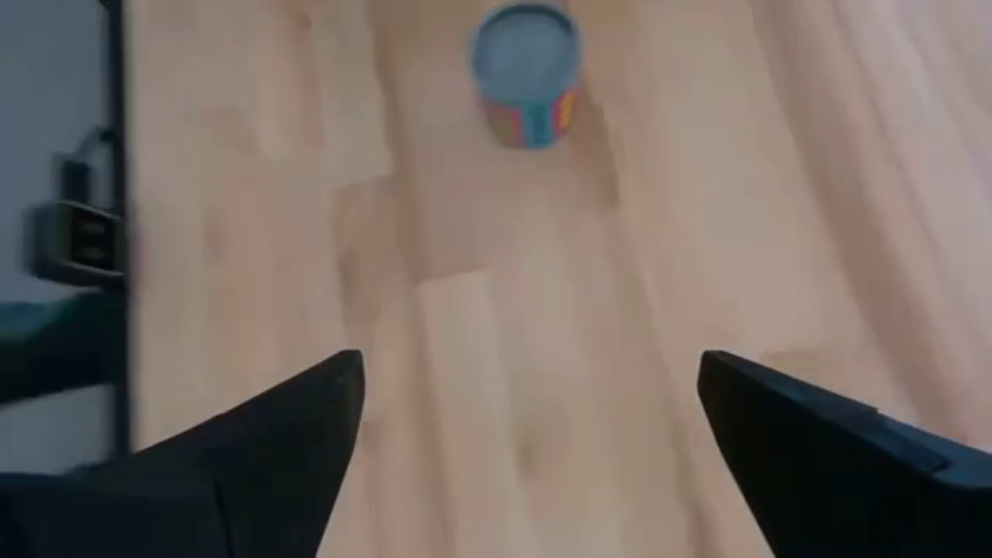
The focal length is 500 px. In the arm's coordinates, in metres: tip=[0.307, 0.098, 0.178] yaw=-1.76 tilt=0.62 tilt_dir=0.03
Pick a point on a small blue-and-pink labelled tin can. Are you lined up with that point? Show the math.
Small blue-and-pink labelled tin can: pixel (524, 44)
Where the gripper would land if it went straight down: (563, 392)
Error right in the picture: about -0.013 m
Error up in the picture: about 0.192 m
Picture right, in the arm's axes = (cos(yaw), sin(yaw)) = (cos(-1.76), sin(-1.76)) = (-0.188, -0.982)
Picture up, in the arm's axes = (-sin(yaw), cos(yaw)) = (0.982, -0.188)
Move = error right * picture right + error up * picture up = -0.013 * (-0.188, -0.982) + 0.192 * (0.982, -0.188) = (0.191, -0.023) m
Target = tip + move = (0.307, 0.098) + (0.191, -0.023) = (0.498, 0.075) m
Length of the move = sqrt(0.191^2 + (-0.023)^2) = 0.192 m
Lined up (within 0.02 m)? 0.192 >= 0.02, so no
